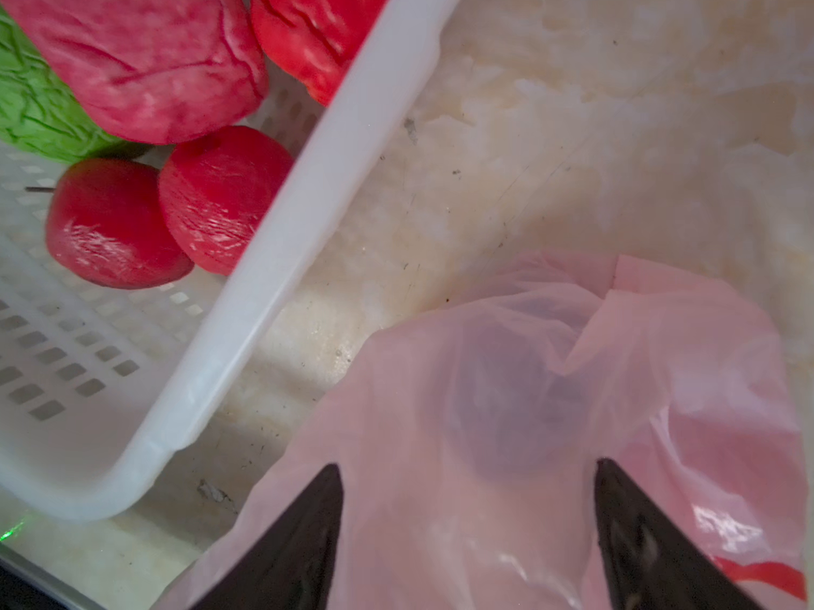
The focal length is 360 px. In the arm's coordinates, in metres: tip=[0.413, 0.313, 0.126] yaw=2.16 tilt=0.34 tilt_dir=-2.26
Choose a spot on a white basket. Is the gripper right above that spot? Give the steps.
White basket: at (90, 374)
Where the gripper would land: (482, 353)
Offset right in the picture ~ -0.159 m
Offset up in the picture ~ 0.008 m (measured parallel to the ground, though from here the point appears below the landing spot)
Picture right, in the arm's axes = (cos(yaw), sin(yaw)) = (cos(2.16), sin(2.16)) = (-0.556, 0.831)
Picture up, in the arm's axes = (-sin(yaw), cos(yaw)) = (-0.831, -0.556)
Move = offset right * picture right + offset up * picture up = -0.159 * (-0.556, 0.831) + 0.008 * (-0.831, -0.556) = (0.082, -0.137) m
Target = tip + move = (0.413, 0.313) + (0.082, -0.137) = (0.495, 0.176) m
Length of the move = sqrt(0.082**2 + (-0.137)**2) = 0.160 m
Lined up (within 0.02 m)? 0.160 >= 0.02, so no
